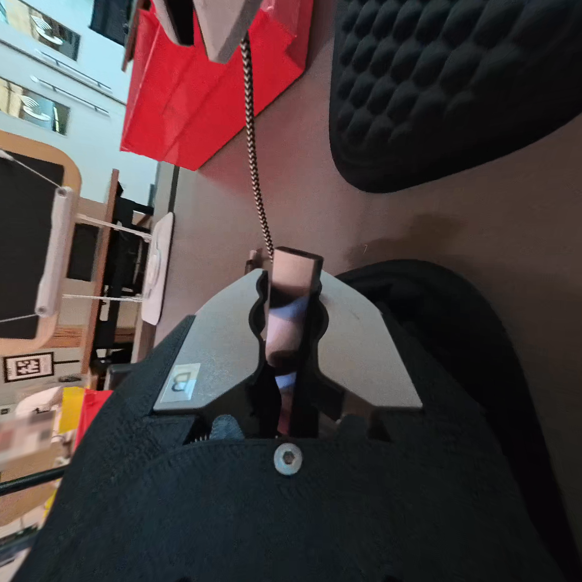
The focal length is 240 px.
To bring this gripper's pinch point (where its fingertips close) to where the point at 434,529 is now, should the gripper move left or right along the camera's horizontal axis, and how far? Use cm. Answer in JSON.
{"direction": "right", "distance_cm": 2.5}

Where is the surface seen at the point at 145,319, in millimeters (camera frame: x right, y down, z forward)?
(-321, 63, 539)

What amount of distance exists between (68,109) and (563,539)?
17.954 feet

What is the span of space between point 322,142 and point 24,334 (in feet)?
1.702

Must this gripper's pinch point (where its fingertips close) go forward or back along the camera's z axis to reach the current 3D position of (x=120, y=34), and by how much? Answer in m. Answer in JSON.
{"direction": "forward", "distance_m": 1.980}

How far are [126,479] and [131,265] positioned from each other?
6.072 ft

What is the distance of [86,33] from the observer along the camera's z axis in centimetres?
362.4

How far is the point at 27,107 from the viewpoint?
128.42 inches

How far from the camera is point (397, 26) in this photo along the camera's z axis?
123 mm

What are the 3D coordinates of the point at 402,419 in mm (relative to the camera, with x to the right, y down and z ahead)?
(28, 32, 60)

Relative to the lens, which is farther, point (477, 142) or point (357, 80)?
point (357, 80)

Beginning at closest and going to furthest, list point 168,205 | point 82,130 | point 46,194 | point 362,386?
point 362,386 → point 46,194 → point 168,205 → point 82,130

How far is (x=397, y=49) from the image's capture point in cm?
12.3

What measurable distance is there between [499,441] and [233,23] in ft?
0.495

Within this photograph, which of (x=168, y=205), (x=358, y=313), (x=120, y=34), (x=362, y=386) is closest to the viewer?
(x=362, y=386)

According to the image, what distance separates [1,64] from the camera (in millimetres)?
3102

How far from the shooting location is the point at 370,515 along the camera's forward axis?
0.138 feet

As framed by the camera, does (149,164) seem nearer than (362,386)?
No

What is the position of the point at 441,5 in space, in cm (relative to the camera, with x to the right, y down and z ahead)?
(6.7, -12.6, 10.8)

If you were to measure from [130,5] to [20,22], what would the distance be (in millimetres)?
2984

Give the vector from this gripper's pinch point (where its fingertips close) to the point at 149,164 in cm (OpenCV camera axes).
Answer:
(-243.9, -216.9, 406.9)

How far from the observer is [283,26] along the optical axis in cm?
17.0

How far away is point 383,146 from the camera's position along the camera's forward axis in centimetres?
12.4

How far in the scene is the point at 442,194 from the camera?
0.117 meters

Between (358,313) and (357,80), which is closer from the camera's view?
(358,313)

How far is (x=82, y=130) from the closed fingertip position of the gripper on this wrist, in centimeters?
523.9

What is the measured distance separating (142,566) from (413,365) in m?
0.072
